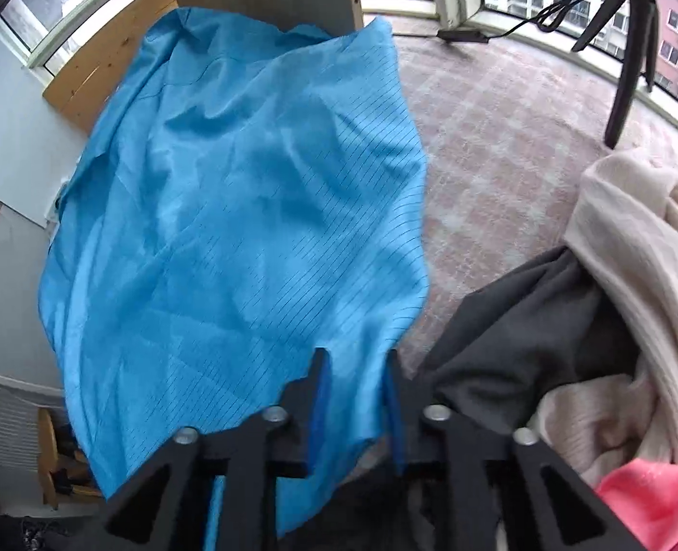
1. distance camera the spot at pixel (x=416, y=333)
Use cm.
~17.9 cm.
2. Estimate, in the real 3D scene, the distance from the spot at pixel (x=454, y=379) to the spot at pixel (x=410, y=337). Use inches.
~1.8 in.
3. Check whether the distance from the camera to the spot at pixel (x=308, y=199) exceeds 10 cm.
Yes.
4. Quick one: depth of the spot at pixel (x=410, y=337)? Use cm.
~17.9 cm.
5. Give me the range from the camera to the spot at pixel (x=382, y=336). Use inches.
~4.7 in.
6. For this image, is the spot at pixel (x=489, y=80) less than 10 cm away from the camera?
No.
